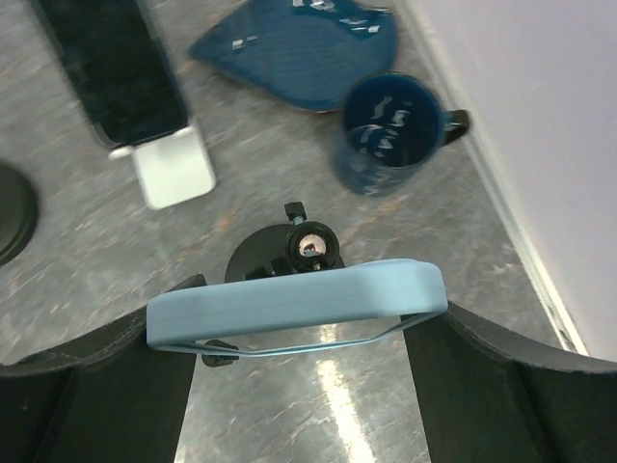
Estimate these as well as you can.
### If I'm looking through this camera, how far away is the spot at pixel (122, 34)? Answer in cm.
26.5 cm.

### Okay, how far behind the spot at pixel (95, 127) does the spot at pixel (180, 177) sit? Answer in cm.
7.8 cm.

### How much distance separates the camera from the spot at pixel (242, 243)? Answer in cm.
35.3 cm.

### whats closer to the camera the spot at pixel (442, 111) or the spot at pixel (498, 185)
The spot at pixel (442, 111).

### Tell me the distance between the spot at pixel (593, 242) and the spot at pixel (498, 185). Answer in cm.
9.9 cm.

